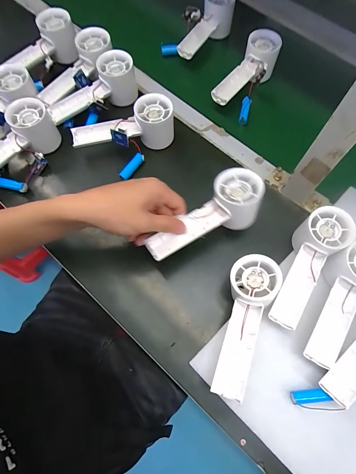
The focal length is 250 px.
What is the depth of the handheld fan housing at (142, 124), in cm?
38.7
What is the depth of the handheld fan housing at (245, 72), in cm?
43.3
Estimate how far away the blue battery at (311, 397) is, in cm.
28.8
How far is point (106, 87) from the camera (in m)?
0.378
